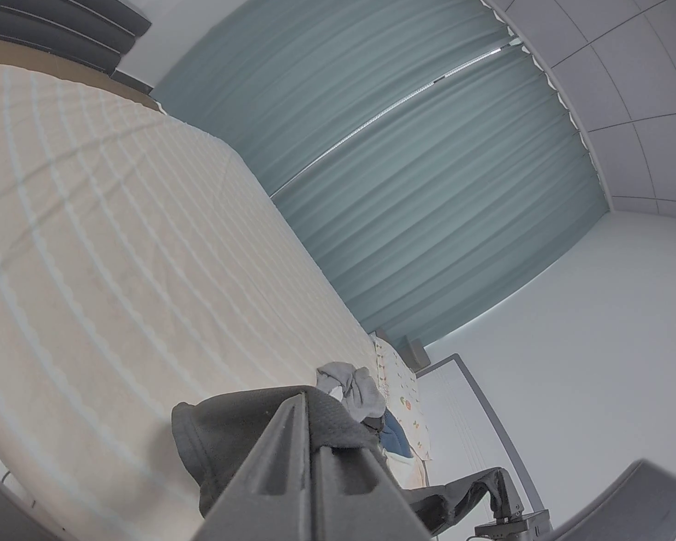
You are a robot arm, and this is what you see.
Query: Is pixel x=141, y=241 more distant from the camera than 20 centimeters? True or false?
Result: True.
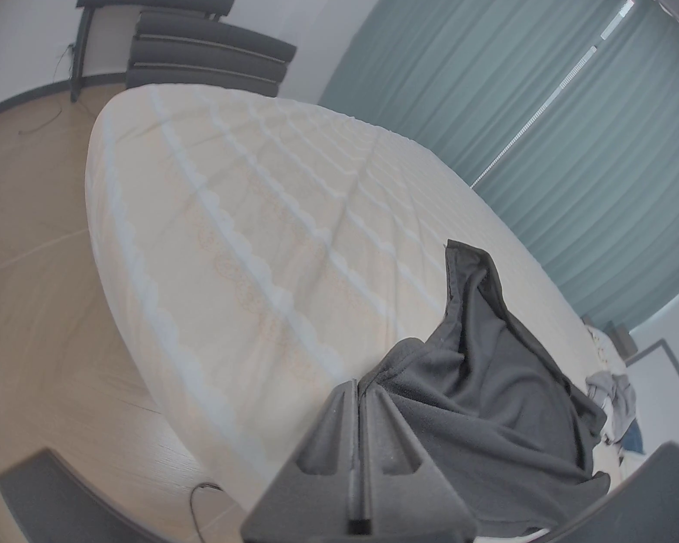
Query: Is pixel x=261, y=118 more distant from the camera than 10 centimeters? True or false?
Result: True.
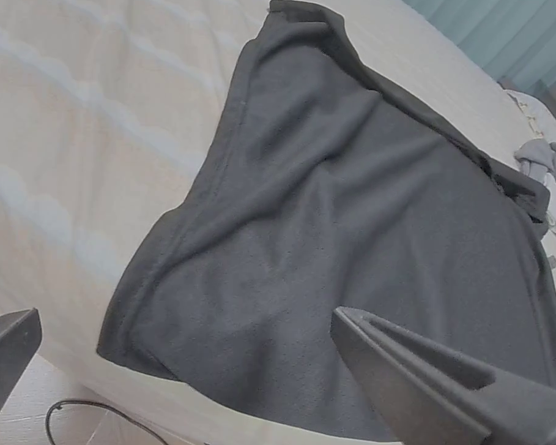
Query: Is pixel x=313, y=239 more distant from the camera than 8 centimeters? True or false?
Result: True.
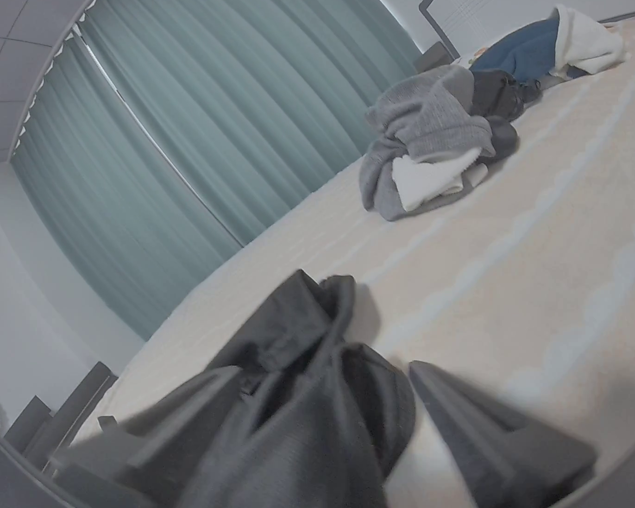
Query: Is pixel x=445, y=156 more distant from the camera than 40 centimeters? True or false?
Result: False.
